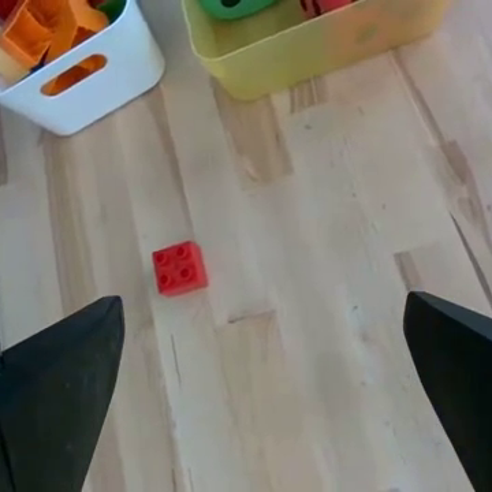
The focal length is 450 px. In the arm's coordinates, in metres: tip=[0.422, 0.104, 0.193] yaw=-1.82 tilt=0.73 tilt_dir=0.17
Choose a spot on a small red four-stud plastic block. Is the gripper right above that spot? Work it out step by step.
Small red four-stud plastic block: pixel (178, 265)
Where the gripper would land: (356, 357)
Error right in the picture ≈ -0.116 m
Error up in the picture ≈ 0.064 m
Picture right, in the arm's axes = (cos(yaw), sin(yaw)) = (cos(-1.82), sin(-1.82)) = (-0.247, -0.969)
Picture up, in the arm's axes = (-sin(yaw), cos(yaw)) = (0.969, -0.247)
Move = error right × picture right + error up × picture up = -0.116 × (-0.247, -0.969) + 0.064 × (0.969, -0.247) = (0.091, 0.097) m
New position = tip + move = (0.422, 0.104) + (0.091, 0.097) = (0.513, 0.201) m
Distance to move = √(0.091² + 0.097²) = 0.133 m
Lined up (within 0.02 m)? 0.133 ≥ 0.02, so no
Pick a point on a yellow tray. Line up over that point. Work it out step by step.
Yellow tray: pixel (267, 49)
Where the gripper would land: (356, 357)
Error right in the picture ≈ -0.039 m
Error up in the picture ≈ 0.208 m
Picture right, in the arm's axes = (cos(yaw), sin(yaw)) = (cos(-1.82), sin(-1.82)) = (-0.247, -0.969)
Picture up, in the arm's axes = (-sin(yaw), cos(yaw)) = (0.969, -0.247)
Move = error right × picture right + error up × picture up = -0.039 × (-0.247, -0.969) + 0.208 × (0.969, -0.247) = (0.211, -0.014) m
New position = tip + move = (0.422, 0.104) + (0.211, -0.014) = (0.633, 0.090) m
Distance to move = √(0.211² + (-0.014)²) = 0.211 m
Lined up already (within 0.02 m)? 0.211 ≥ 0.02, so no
